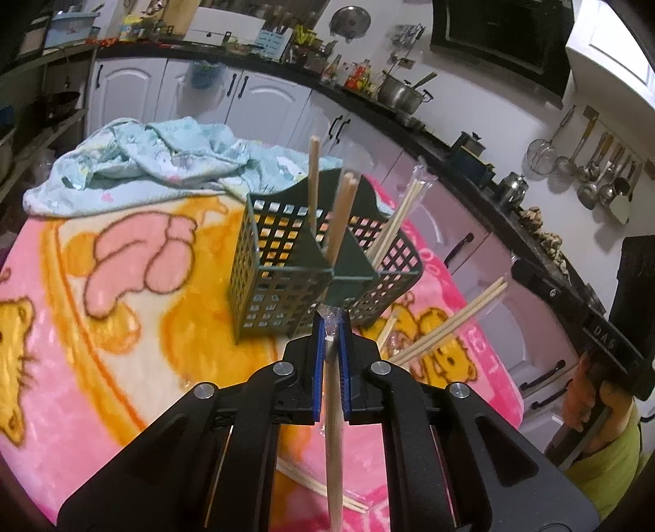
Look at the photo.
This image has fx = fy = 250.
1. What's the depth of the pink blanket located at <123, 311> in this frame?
Approx. 19 cm.
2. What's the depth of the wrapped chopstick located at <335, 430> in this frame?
Approx. 11 cm.
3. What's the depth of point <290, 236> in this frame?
Approx. 25 cm.
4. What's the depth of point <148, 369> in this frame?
Approx. 17 cm.
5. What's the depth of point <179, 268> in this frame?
Approx. 25 cm.
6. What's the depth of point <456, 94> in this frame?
Approx. 104 cm.
